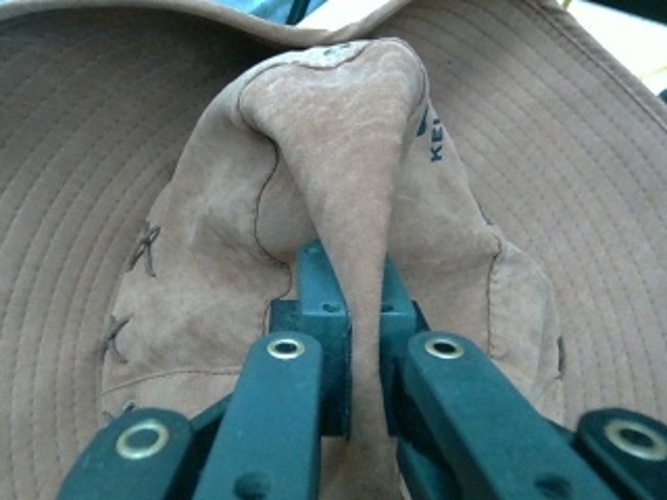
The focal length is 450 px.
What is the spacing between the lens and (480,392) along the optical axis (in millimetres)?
66

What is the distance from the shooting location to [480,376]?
7.0cm

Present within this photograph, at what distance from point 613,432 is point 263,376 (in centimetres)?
4.7

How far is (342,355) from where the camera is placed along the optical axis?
3.37 inches

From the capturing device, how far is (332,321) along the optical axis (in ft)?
0.278

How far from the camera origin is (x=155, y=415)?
0.197ft

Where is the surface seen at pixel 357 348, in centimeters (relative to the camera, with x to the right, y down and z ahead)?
(0.4, 1.9, 8.6)

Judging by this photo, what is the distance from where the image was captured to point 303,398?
0.063 metres

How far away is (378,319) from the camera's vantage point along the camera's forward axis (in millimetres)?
88

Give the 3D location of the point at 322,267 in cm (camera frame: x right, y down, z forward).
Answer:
(-0.3, 0.4, 10.6)

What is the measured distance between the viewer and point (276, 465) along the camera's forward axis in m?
0.052

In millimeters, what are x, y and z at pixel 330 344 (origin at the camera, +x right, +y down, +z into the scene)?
(-1, 18, 85)

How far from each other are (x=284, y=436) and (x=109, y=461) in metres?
0.021

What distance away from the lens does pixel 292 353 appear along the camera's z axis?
75 mm

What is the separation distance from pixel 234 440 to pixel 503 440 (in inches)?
1.31
